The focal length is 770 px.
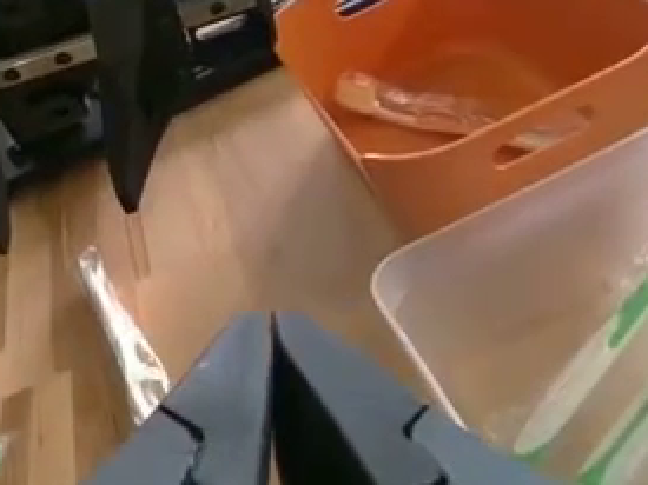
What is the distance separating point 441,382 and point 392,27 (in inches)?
9.91

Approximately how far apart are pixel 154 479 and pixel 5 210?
0.672 ft

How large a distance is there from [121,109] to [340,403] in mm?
186

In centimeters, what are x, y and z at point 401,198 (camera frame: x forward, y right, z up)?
(35.0, 3.3, 2.0)

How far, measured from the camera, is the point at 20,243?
512 mm

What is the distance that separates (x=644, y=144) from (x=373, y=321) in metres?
0.14

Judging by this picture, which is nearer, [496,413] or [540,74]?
[496,413]

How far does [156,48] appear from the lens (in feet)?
0.87

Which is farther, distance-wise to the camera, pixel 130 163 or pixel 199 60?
pixel 199 60

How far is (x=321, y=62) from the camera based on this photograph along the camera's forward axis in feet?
1.56

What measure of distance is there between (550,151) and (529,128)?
0.74 inches

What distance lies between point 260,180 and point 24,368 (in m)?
0.18

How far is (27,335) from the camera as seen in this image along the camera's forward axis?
0.43 metres

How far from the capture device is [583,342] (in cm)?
31.6

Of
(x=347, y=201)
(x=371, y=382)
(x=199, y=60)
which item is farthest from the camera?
(x=347, y=201)

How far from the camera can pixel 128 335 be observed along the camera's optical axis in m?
0.39

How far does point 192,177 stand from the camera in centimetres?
50.3

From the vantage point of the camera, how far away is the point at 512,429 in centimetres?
30.2

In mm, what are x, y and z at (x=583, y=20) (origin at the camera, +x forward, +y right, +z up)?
(399, 127, 112)

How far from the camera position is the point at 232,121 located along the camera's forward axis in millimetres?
541

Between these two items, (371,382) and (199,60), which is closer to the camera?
(371,382)

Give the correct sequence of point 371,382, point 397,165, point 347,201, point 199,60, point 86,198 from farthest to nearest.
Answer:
point 86,198, point 347,201, point 397,165, point 199,60, point 371,382

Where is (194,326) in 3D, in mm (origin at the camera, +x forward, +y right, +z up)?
(399, -69, -44)
